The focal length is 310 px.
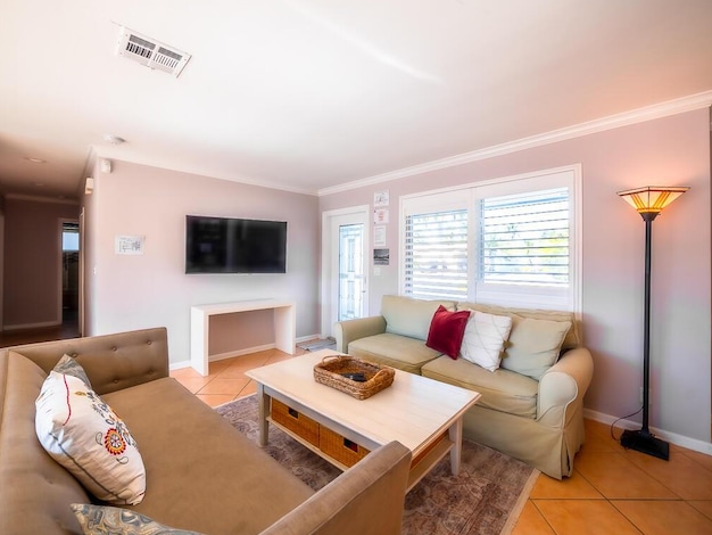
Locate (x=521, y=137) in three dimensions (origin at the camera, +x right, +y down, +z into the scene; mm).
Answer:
(1466, -1154, 2774)

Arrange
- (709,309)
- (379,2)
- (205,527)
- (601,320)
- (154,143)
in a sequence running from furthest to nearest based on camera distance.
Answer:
1. (154,143)
2. (601,320)
3. (709,309)
4. (379,2)
5. (205,527)

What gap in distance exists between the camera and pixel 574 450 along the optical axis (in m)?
1.96

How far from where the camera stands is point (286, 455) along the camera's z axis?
6.56ft

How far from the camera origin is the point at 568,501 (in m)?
1.66

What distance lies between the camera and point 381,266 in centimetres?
403

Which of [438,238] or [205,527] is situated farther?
[438,238]

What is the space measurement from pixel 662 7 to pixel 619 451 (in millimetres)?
2517

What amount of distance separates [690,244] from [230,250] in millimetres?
4206

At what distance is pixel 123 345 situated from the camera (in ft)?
6.54

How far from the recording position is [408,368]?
2543mm

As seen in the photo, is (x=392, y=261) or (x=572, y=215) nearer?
(x=572, y=215)

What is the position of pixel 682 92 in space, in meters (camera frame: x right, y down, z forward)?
(2.15, -1.15, 2.06)

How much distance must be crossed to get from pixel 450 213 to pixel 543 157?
3.14 ft

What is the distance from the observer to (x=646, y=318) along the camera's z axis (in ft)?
6.97

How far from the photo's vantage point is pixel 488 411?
6.84ft

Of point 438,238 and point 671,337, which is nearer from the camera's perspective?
point 671,337

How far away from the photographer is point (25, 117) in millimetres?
2456

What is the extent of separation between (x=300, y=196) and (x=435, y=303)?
8.78 feet

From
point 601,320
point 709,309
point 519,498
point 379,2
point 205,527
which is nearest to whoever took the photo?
point 205,527

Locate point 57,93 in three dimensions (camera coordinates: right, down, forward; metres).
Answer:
(-2.01, -1.16, 2.10)

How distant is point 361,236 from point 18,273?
242 inches

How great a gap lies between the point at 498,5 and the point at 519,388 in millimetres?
2085
